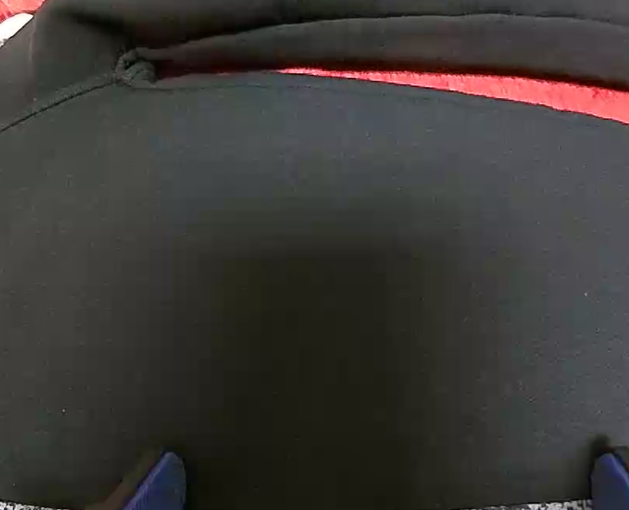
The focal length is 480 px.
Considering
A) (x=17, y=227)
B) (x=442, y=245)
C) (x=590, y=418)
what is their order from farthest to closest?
(x=17, y=227), (x=442, y=245), (x=590, y=418)

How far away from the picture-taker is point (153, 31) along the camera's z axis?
0.171 metres

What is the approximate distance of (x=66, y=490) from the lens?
0.104m

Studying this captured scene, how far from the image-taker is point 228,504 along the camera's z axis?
0.101 metres

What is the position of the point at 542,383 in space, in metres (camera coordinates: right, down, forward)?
(0.056, 0.031, 0.106)

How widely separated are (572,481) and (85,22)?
0.223 meters

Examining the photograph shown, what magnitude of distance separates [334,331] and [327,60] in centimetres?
11.6

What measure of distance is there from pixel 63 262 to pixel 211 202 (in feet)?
0.167

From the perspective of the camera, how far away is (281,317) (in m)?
0.121

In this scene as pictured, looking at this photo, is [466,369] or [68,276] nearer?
[466,369]

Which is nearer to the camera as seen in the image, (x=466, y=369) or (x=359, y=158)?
(x=466, y=369)

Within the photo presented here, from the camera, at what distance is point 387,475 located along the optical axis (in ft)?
0.329

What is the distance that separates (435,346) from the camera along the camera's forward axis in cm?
11.3

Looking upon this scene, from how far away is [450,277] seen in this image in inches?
4.78

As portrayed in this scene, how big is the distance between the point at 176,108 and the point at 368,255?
0.299ft

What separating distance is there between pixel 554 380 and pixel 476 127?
8.4 centimetres

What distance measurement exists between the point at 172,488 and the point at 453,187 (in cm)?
11.0

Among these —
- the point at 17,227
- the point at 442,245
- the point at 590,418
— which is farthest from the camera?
the point at 17,227

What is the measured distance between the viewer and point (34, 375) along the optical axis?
0.120 meters

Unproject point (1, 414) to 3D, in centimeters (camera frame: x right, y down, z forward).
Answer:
(-9.5, 4.3, 11.5)

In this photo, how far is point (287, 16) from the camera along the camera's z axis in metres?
0.168

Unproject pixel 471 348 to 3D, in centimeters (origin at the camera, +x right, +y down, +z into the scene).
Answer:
(3.8, 2.3, 11.2)

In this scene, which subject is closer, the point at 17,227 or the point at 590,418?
the point at 590,418
